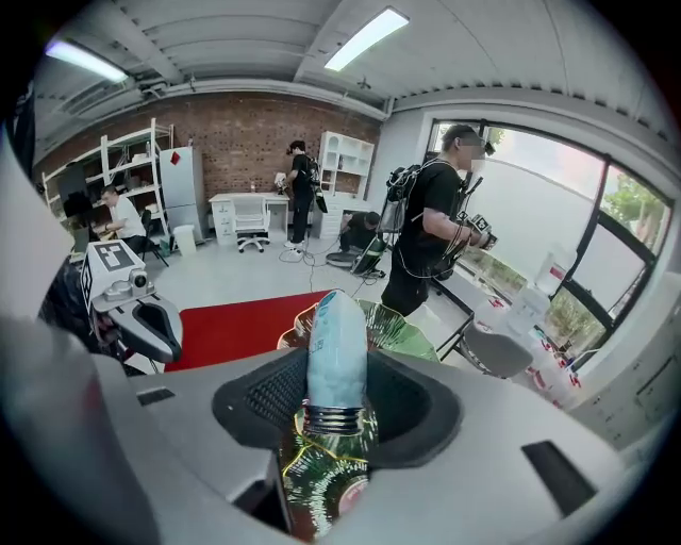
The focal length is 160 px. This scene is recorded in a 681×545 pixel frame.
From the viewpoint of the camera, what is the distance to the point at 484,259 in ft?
6.115

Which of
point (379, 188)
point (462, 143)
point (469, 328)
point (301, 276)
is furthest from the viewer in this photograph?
point (379, 188)

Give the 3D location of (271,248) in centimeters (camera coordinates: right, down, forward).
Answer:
(-105.6, -33.1, 245.3)

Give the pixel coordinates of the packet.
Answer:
[335, 346]

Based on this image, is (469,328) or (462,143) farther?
(469,328)

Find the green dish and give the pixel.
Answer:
(398, 331)

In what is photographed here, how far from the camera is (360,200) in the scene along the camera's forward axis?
3372 millimetres

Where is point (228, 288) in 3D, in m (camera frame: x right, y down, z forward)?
(-1.234, 0.221, 1.604)

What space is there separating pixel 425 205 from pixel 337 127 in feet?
10.158

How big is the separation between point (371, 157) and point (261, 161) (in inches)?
90.17

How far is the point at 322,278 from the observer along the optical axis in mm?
2050

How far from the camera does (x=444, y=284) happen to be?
216.6 cm

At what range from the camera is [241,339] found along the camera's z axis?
0.396 m

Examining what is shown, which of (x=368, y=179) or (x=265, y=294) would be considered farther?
(x=368, y=179)

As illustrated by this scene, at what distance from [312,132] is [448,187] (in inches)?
117.47

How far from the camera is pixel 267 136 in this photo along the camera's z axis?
219.6 cm

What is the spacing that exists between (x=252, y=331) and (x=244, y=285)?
59.51 inches

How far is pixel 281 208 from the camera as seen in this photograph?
8.192ft

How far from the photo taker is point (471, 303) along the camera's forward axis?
1.789 m
